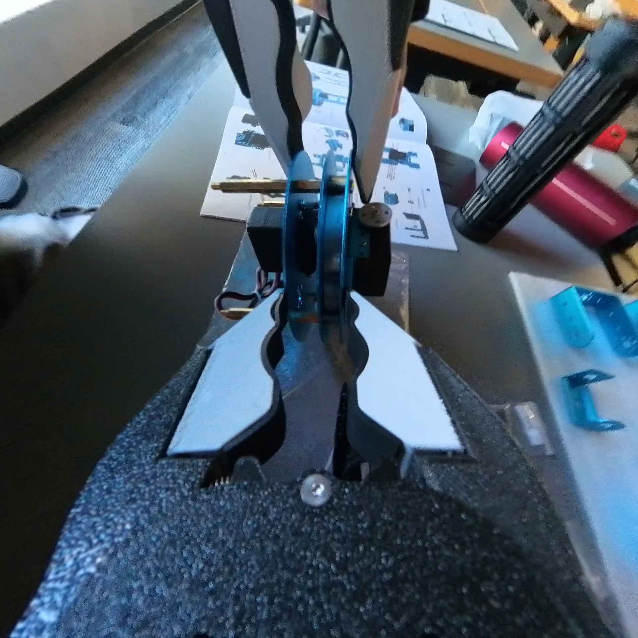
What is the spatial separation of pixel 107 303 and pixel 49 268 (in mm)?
58

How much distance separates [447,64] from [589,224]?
0.736 meters

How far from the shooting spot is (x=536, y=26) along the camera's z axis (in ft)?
7.605

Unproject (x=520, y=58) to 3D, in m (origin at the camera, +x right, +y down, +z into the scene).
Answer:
(0.550, -0.709, 0.729)

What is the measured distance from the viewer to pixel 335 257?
131 mm

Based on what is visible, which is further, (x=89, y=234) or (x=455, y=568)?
(x=89, y=234)

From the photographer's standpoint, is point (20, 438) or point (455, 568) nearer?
point (455, 568)

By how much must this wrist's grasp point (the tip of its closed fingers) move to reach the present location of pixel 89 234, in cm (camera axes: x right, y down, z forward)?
(-20.1, -5.9, 8.4)

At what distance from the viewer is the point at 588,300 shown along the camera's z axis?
288 millimetres

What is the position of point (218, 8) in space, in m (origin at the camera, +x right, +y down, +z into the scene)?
(-0.047, -0.146, 0.126)

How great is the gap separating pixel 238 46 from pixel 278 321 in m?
0.140

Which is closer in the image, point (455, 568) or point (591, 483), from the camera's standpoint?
point (455, 568)

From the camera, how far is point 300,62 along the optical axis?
0.160 meters

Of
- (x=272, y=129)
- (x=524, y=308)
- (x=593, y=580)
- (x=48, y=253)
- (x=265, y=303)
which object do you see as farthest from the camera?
(x=48, y=253)

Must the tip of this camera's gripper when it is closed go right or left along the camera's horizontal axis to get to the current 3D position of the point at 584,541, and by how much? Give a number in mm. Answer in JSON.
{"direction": "right", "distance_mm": 187}

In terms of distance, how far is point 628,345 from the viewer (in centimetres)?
26.3

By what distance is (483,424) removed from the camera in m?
0.068

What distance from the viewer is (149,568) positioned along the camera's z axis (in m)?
0.042

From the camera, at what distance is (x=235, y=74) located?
0.465ft

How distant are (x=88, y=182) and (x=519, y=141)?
1.638m

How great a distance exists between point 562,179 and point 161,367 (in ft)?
1.637

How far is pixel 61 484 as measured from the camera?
0.155m

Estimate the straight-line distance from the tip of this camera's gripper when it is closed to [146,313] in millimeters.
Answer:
149

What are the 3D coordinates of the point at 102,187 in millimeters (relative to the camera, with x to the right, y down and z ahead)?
(-990, -602, 1222)

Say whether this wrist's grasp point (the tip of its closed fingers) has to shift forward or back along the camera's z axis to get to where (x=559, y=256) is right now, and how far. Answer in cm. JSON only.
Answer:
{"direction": "forward", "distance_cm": 18.9}

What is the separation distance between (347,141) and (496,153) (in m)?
0.212

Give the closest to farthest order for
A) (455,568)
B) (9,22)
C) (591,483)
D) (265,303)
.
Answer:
(455,568) < (265,303) < (591,483) < (9,22)
